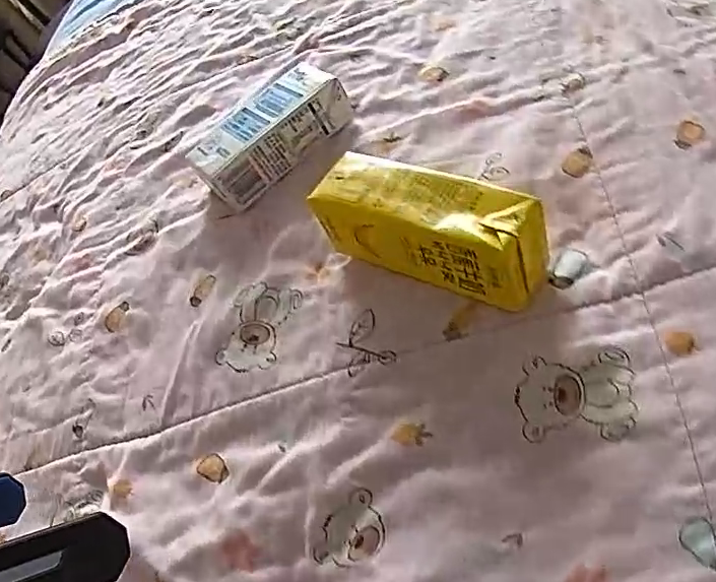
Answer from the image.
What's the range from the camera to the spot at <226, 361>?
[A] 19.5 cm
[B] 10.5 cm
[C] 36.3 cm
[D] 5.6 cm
C
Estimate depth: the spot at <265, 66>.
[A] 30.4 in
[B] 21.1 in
B
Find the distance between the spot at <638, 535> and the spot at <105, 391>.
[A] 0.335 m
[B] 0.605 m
A
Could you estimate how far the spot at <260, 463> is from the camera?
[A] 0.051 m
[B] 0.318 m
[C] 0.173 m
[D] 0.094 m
B
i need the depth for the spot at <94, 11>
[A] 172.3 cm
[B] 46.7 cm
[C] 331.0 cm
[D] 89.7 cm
D
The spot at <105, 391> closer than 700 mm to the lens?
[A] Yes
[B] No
A
